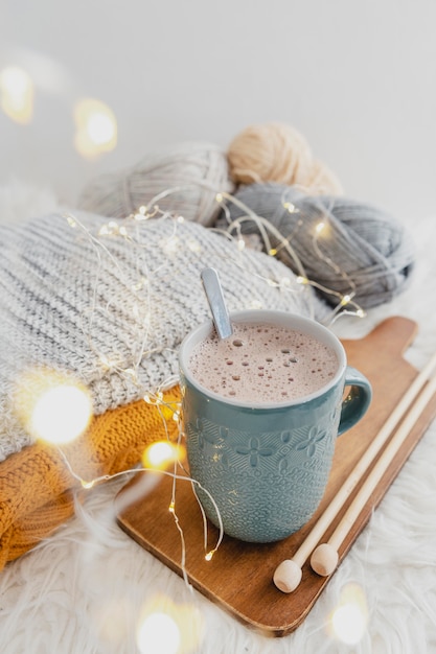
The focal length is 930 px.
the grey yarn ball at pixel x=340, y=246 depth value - 0.691 metres
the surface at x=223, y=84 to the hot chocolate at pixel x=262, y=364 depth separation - 0.447 metres
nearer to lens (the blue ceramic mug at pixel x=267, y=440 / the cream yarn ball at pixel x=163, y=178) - the blue ceramic mug
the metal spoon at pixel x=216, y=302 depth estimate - 0.482 metres
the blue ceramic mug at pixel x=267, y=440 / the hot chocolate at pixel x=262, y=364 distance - 0.047 metres
